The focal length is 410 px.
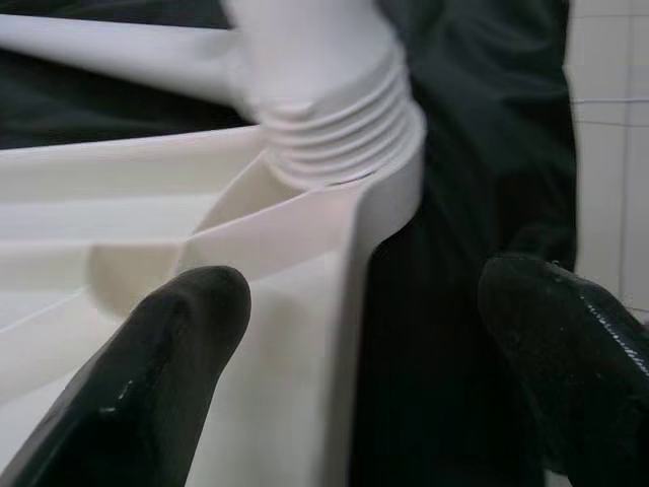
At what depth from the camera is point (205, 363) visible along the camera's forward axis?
0.080 m

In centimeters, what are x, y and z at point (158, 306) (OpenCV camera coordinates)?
(-2.9, 1.1, 7.1)

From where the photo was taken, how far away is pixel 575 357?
6.6 centimetres

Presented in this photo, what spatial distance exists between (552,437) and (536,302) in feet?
0.078

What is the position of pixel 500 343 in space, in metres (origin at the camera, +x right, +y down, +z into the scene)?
(0.040, 0.024, 0.095)

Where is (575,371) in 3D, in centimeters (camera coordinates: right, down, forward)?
(4.0, 2.1, 6.6)

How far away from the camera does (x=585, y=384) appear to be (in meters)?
0.064

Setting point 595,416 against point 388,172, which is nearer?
point 595,416

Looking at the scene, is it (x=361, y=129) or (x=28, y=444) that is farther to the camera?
(x=361, y=129)

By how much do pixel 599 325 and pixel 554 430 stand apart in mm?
22

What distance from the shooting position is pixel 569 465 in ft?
0.225

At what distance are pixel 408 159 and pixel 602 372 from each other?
0.284ft

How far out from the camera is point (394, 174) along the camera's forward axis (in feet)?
0.432

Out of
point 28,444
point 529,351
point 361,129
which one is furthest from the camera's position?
point 361,129

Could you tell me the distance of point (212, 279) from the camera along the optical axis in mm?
93

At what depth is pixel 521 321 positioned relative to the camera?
82 millimetres

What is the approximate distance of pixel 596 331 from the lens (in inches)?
2.50

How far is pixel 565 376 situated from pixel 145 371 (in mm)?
67

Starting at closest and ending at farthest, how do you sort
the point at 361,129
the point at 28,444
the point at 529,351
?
the point at 28,444 < the point at 529,351 < the point at 361,129

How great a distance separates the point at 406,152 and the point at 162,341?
0.317ft

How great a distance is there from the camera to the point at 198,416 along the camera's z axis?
0.081 metres

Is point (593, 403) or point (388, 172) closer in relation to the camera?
point (593, 403)
